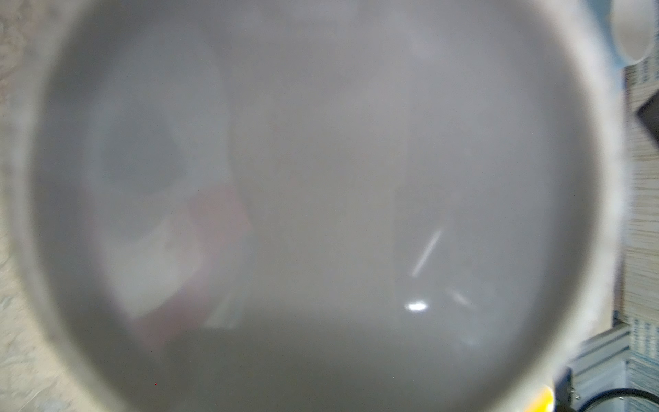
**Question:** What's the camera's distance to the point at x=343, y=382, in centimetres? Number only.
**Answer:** 17.6

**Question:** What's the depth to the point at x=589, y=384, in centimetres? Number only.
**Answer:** 42.6

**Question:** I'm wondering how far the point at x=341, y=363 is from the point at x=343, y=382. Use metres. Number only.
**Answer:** 0.012

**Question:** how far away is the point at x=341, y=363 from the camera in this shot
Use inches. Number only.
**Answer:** 7.1

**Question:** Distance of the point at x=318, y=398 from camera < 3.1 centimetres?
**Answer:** No

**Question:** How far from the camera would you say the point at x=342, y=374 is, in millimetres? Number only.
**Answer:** 178

